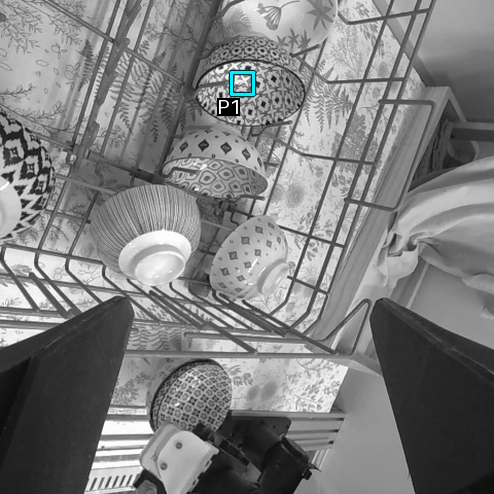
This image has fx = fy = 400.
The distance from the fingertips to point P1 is 347 mm.
